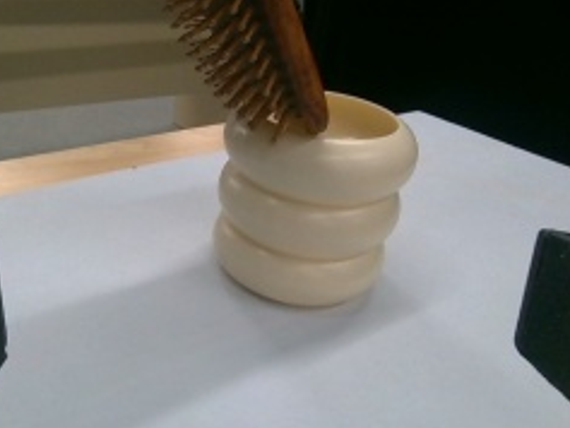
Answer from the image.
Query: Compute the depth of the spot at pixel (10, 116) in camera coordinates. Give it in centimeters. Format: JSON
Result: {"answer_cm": 169.9}
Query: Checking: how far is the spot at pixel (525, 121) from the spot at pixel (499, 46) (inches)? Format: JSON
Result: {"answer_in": 6.7}
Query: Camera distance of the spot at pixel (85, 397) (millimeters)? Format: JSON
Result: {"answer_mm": 216}
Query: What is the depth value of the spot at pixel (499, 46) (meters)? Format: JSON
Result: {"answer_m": 1.225}
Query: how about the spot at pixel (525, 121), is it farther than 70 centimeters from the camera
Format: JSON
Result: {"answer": true}
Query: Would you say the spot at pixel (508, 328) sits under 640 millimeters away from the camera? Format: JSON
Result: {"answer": true}
